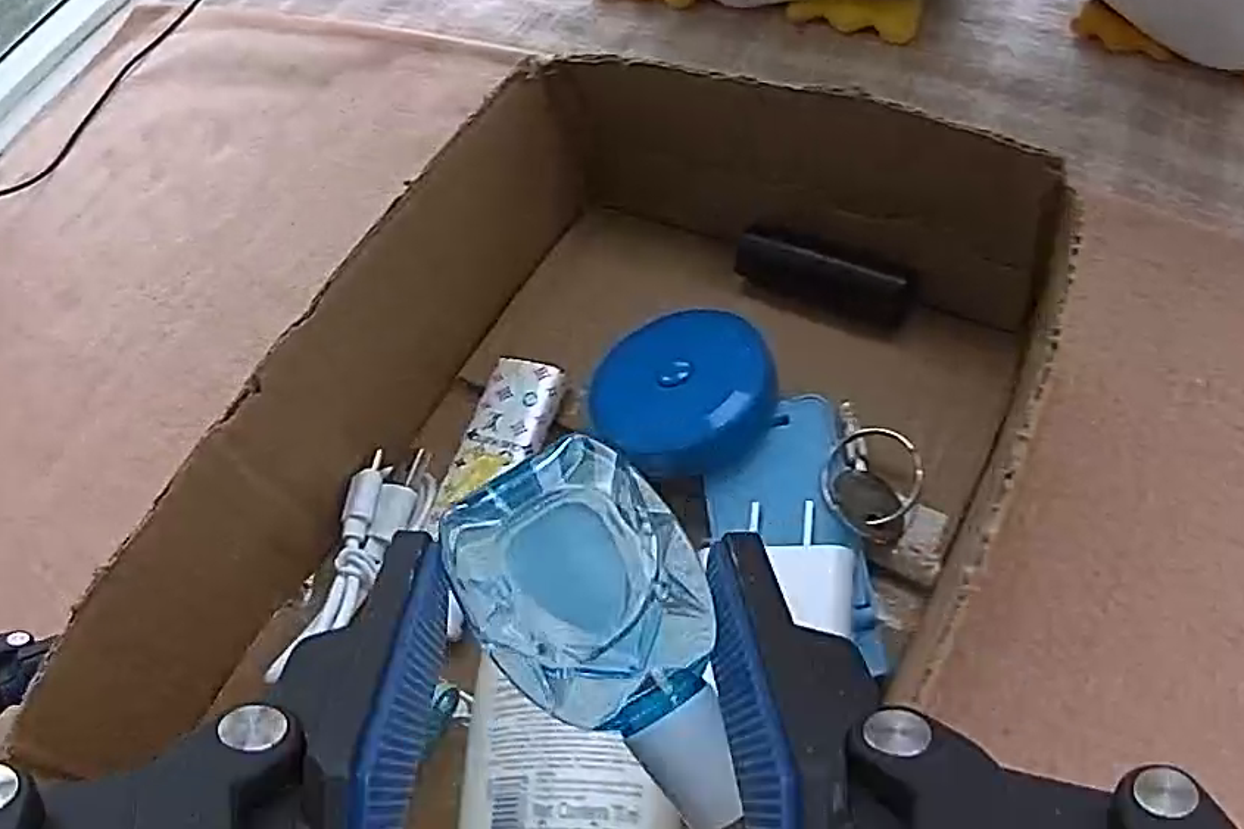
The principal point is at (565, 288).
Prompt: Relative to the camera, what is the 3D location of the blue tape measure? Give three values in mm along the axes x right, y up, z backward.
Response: (28, -18, -231)

